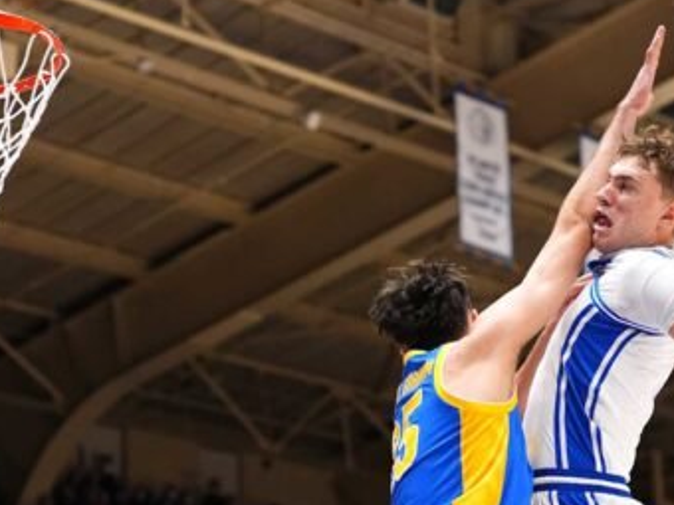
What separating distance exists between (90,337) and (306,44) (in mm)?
5842

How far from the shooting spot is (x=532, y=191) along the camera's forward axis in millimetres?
22986

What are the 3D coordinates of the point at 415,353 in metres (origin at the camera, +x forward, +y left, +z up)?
(6.17, -0.22, -0.28)

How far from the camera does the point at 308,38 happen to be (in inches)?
868

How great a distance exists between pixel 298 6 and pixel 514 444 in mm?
15350

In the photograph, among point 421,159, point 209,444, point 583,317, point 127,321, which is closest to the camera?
point 583,317

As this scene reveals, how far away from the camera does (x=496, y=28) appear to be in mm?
22211

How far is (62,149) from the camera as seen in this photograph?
22499 mm

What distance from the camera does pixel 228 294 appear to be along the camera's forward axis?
80.7 feet

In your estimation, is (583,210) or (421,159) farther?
(421,159)

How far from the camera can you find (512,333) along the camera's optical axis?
591 cm

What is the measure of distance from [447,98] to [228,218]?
3520 millimetres

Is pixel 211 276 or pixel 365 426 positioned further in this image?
pixel 365 426

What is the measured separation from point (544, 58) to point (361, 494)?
40.3ft

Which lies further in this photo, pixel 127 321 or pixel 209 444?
pixel 209 444

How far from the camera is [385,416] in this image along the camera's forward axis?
1221 inches

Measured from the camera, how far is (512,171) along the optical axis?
2321 centimetres

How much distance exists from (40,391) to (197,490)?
294cm

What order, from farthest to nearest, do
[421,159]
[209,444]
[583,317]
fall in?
[209,444]
[421,159]
[583,317]

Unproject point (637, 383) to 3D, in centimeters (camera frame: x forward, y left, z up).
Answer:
(588, -80, -35)

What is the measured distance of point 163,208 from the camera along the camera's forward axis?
80.3ft

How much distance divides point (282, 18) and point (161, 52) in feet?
4.08

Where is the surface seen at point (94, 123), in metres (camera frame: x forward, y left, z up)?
(22.40, 2.44, 1.29)
